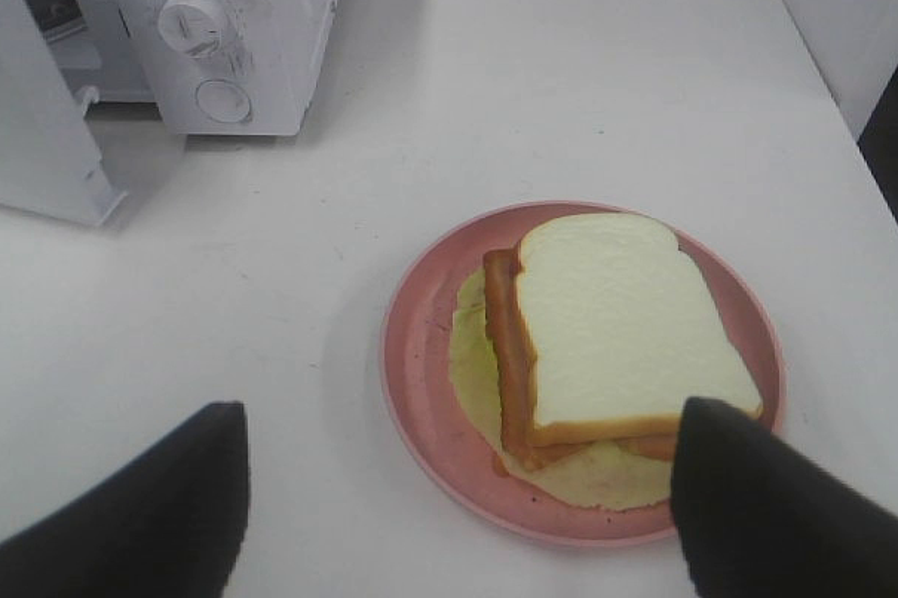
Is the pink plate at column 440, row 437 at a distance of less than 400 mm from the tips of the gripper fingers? yes
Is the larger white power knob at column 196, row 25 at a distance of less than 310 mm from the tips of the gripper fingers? no
